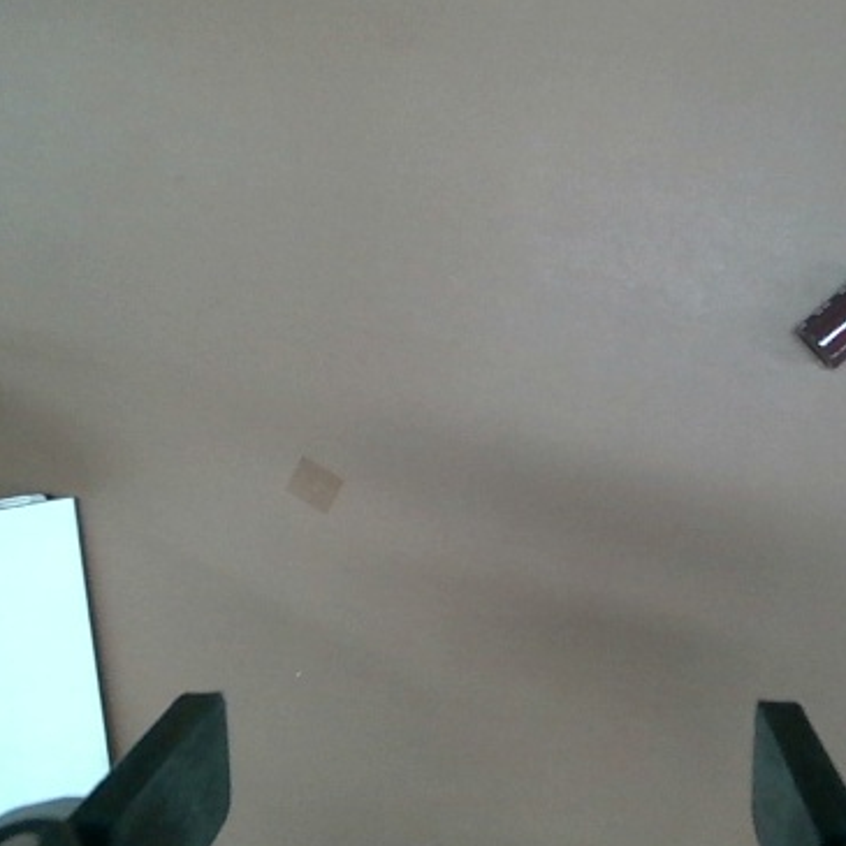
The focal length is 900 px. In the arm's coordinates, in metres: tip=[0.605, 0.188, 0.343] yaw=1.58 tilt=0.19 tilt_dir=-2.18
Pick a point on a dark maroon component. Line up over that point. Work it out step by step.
Dark maroon component: at (842, 325)
Going straight down, the gripper lands at: (626, 492)
Error right in the picture ≈ 0.115 m
Error up in the picture ≈ 0.089 m
Picture right, in the arm's axes = (cos(yaw), sin(yaw)) = (cos(1.58), sin(1.58)) = (-0.009, 1.000)
Picture up, in the arm's axes = (-sin(yaw), cos(yaw)) = (-1.000, -0.009)
Move = error right * picture right + error up * picture up = 0.115 * (-0.009, 1.000) + 0.089 * (-1.000, -0.009) = (-0.090, 0.114) m
New position = tip + move = (0.605, 0.188) + (-0.090, 0.114) = (0.515, 0.302) m
Length of the move = sqrt((-0.090)^2 + 0.114^2) = 0.145 m
Lined up before the move (within 0.02 m)? 0.145 >= 0.02, so no
